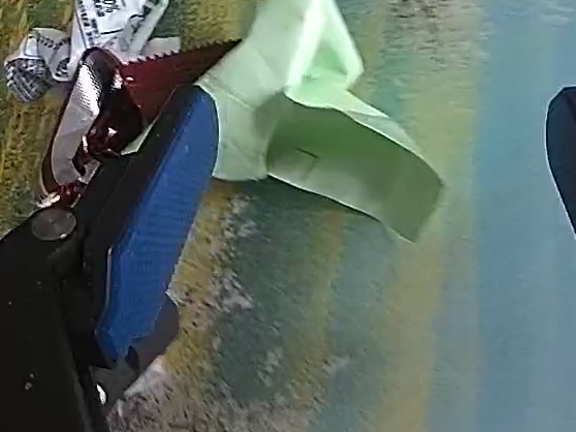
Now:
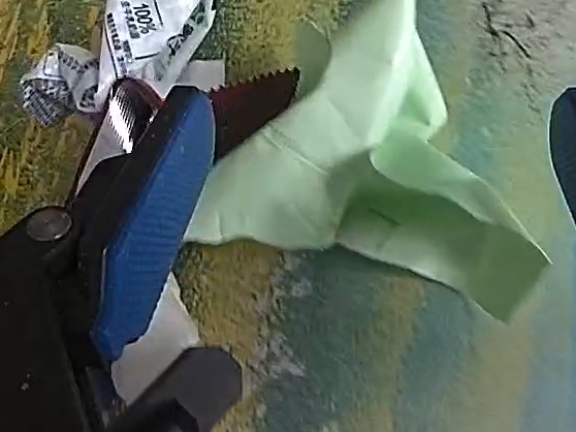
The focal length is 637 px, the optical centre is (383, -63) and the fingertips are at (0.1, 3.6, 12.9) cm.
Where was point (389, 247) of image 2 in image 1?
[312, 179]
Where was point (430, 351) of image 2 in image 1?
[356, 275]
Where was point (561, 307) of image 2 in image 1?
[463, 228]
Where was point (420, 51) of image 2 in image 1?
[332, 9]
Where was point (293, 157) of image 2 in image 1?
[225, 96]
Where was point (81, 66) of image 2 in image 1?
[55, 44]
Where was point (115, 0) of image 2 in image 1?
out of view
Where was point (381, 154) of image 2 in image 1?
[296, 90]
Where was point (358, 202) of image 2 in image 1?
[285, 139]
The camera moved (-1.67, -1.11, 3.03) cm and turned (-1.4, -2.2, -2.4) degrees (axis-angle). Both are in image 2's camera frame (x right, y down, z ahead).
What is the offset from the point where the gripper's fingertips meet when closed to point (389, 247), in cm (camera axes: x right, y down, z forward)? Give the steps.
Same point in image 1: (312, 179)
Lens distortion: too large to triangulate
Depth ≈ 13.6 cm
Right of the camera ≈ 0.1 cm
Down from the camera ≈ 7.2 cm
From the fingertips = (right, down, depth) − fingertips = (0.1, 7.2, 13.6) − (0.1, 3.6, 12.9) = (0.0, 3.6, 0.7) cm
If I closed now, would that point be between the fingertips? no
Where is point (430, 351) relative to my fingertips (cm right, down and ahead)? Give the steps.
Same point in image 1: (356, 275)
Lens distortion: too large to triangulate
Depth ≈ 13.1 cm
Right of the camera ≈ 1.2 cm
Down from the camera ≈ 10.1 cm
From the fingertips = (right, down, depth) − fingertips = (1.2, 10.1, 13.1) − (0.1, 3.6, 12.9) = (1.1, 6.5, 0.2) cm
If I closed now, would that point be between the fingertips? no
